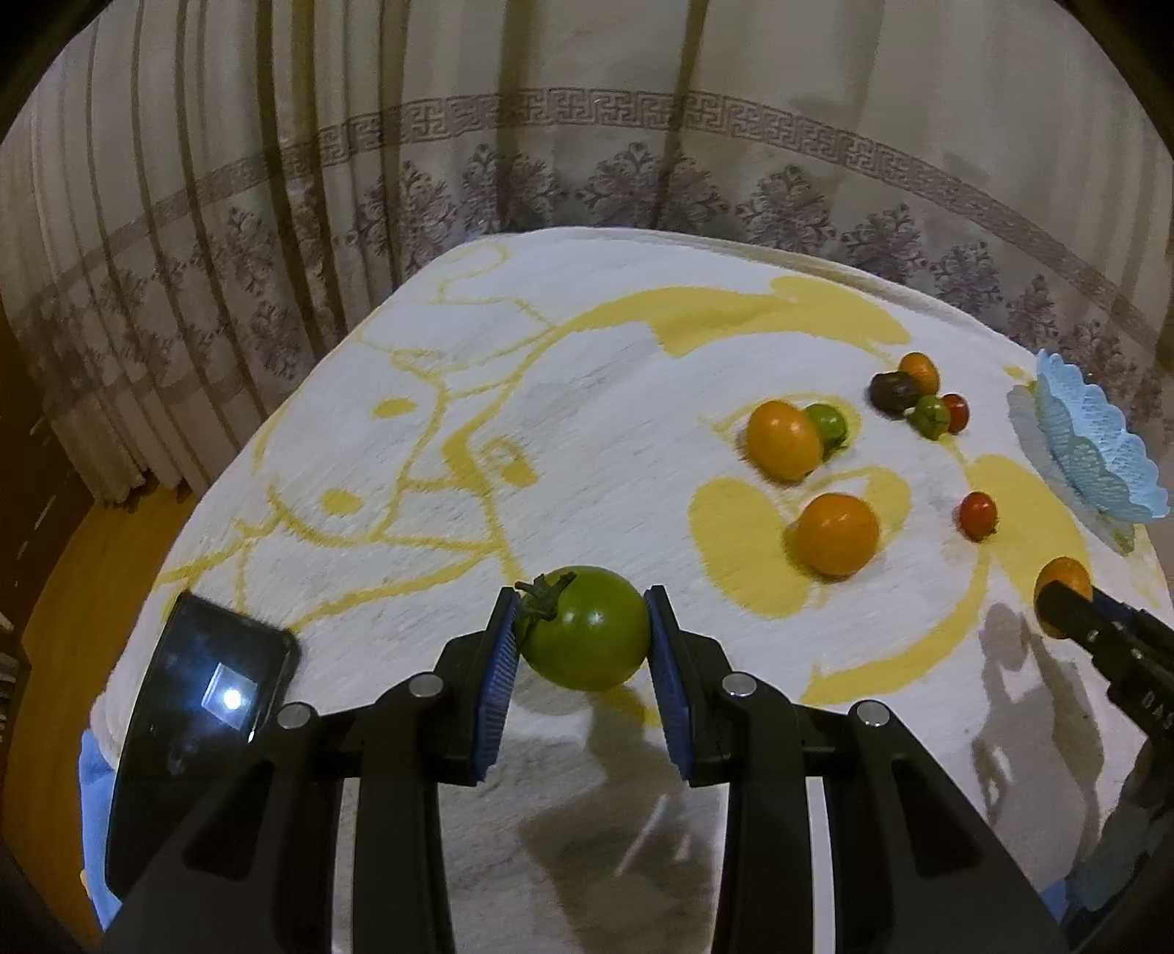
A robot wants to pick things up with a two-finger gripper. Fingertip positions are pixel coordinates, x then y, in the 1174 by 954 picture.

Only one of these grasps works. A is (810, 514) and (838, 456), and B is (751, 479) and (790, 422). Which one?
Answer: B

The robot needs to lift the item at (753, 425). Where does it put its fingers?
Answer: [[726, 415], [832, 492]]

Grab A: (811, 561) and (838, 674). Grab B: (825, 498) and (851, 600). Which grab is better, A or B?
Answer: B

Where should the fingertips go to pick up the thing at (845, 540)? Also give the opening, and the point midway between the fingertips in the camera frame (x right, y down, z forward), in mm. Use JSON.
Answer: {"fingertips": [[752, 554], [885, 520]], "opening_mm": 85, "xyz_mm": [112, 24, 185]}

